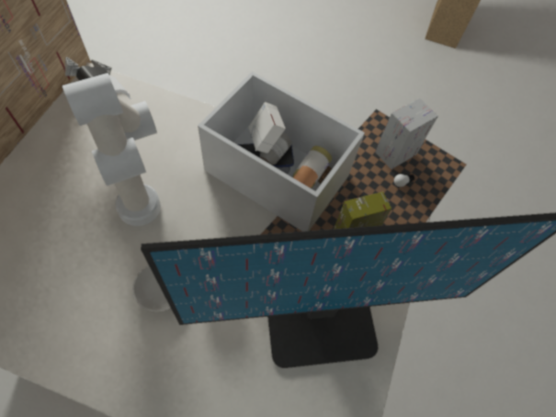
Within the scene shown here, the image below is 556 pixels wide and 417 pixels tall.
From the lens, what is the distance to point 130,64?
2205 mm

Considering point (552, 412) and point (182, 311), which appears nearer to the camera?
point (182, 311)

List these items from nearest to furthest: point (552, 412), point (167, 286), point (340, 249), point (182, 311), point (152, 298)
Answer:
point (340, 249) → point (167, 286) → point (182, 311) → point (152, 298) → point (552, 412)

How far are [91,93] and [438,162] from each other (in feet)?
2.748

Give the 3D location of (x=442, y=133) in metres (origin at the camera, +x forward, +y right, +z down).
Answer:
(2.121, 0.786, -0.357)

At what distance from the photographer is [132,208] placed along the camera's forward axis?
3.207 ft

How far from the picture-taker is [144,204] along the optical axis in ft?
3.239

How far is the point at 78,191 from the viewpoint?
1047 millimetres

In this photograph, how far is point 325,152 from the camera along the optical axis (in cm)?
103.2

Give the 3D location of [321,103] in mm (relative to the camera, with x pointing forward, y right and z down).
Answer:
(2164, 210, -511)

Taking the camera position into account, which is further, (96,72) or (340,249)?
(96,72)

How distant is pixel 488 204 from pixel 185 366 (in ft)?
5.158

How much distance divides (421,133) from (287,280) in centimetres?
58.5

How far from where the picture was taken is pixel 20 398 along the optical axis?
4.791 ft

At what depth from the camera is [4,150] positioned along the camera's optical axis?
1064 mm

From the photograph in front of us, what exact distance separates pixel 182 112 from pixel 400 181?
59.1 centimetres

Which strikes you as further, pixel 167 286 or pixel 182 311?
pixel 182 311

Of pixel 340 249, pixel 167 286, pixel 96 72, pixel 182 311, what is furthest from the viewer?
pixel 96 72

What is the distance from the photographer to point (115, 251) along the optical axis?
981 millimetres

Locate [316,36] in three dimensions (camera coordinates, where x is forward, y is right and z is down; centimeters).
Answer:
(239.3, 20.8, -92.4)

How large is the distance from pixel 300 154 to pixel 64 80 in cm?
65.1

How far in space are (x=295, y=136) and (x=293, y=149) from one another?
4.2 cm

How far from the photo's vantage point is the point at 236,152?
36.97 inches
